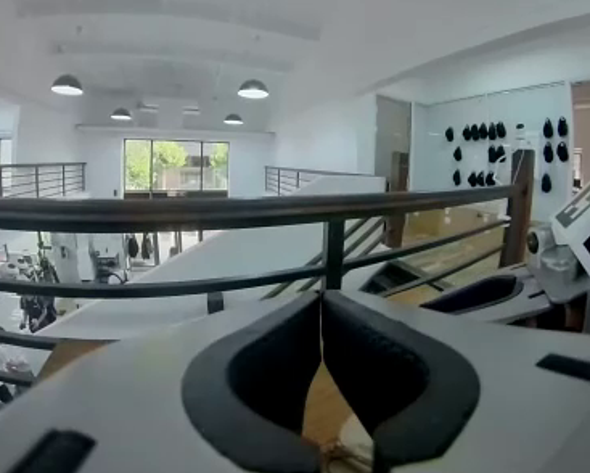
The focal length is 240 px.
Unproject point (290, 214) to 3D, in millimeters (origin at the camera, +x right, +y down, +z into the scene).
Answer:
(-14, -59, 674)

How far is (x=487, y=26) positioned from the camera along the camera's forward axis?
43.36 inches

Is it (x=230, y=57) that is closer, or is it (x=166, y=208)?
(x=166, y=208)

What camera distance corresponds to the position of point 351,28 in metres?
2.62

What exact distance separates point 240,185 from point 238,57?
3184 millimetres

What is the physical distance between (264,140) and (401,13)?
458.9cm

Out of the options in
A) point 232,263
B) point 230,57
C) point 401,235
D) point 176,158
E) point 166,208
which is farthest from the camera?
point 176,158

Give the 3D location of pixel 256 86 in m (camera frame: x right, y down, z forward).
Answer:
(-0.656, -2.333, 3.318)

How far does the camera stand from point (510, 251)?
53.84 inches

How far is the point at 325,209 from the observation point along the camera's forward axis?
2.318ft

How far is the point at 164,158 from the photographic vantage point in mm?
5506

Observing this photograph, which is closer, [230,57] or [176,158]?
[230,57]

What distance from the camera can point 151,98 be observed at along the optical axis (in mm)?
4737

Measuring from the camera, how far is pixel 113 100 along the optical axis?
476.1 cm

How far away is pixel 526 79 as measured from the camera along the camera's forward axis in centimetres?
191.0

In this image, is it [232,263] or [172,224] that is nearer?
[172,224]

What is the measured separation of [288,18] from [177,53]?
2398 mm

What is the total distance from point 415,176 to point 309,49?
10.685ft

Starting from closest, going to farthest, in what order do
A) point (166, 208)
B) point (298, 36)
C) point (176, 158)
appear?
point (166, 208)
point (298, 36)
point (176, 158)

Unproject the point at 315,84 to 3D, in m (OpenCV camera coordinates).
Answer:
(0.353, -2.735, 3.800)

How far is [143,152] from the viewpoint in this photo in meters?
5.38

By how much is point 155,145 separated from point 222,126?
178.2 cm

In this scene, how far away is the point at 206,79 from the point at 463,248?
20.443 feet
